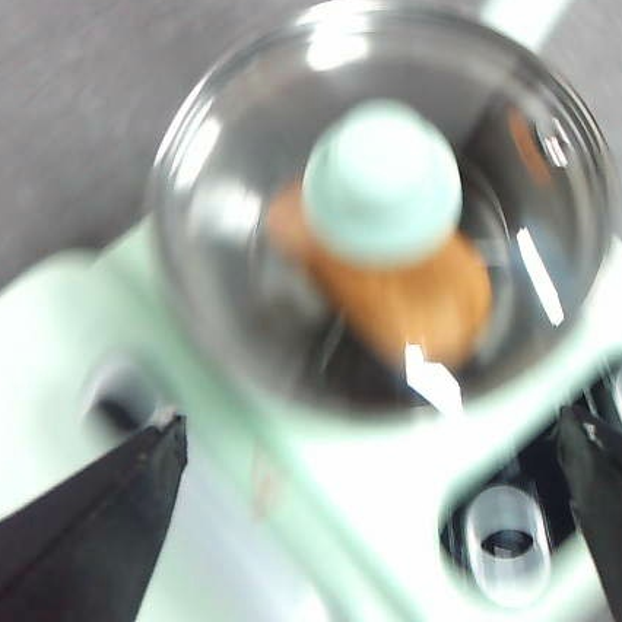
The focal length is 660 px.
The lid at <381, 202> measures 15.2 cm across.
